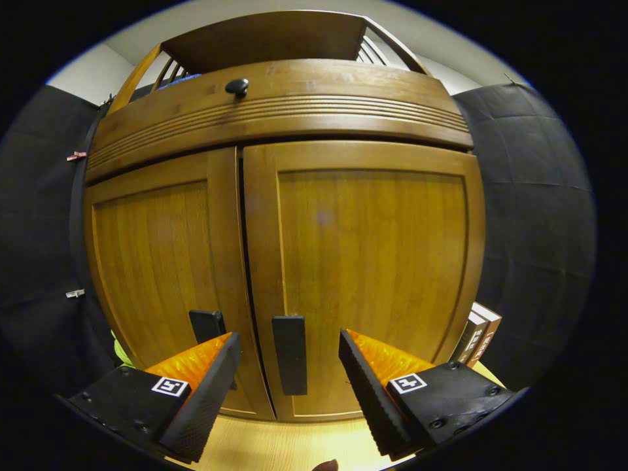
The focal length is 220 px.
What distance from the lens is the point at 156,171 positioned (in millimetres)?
176

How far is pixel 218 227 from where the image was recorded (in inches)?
7.48

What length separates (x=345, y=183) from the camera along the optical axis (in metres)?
0.189

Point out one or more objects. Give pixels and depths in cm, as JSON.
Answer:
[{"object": "flat rectangular handle", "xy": [289, 354], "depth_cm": 19.3}]

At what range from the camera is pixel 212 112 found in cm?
17.7

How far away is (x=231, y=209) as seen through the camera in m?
0.189

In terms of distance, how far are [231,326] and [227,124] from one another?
10.08 inches

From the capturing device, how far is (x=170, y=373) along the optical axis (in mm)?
65

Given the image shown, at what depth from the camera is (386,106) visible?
0.619 feet

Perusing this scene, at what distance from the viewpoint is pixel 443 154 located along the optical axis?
18.7 centimetres

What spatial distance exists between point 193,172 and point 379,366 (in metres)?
0.240

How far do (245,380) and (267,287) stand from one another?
18.3cm

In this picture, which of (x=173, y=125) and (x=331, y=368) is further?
(x=331, y=368)

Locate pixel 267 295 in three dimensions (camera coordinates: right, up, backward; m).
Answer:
(-0.045, -0.069, -0.199)

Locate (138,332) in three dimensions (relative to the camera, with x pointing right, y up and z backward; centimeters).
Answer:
(-25.6, -16.6, -19.6)

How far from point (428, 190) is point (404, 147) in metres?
0.055
